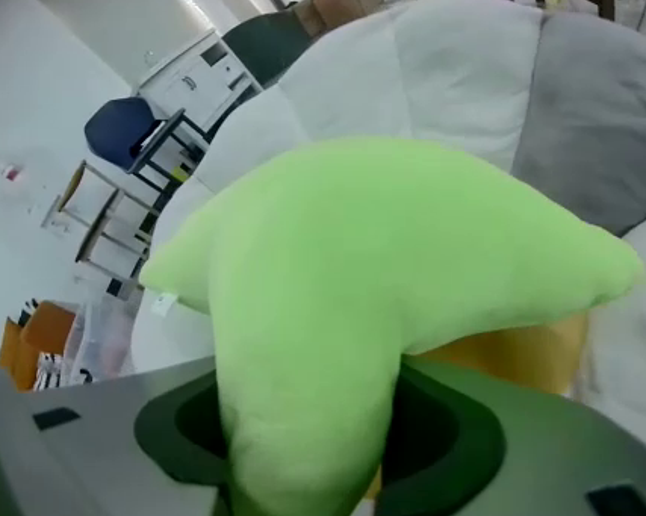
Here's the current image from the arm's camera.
Hey, which is nearer the camera, the surface at (185, 339) or the surface at (208, 61)?
=> the surface at (185, 339)
Hey, which is nearer the camera, the surface at (123, 149) or the surface at (236, 167)?
=> the surface at (236, 167)
Hey, which is nearer the camera, the surface at (130, 292) or the surface at (208, 155)?
=> the surface at (208, 155)
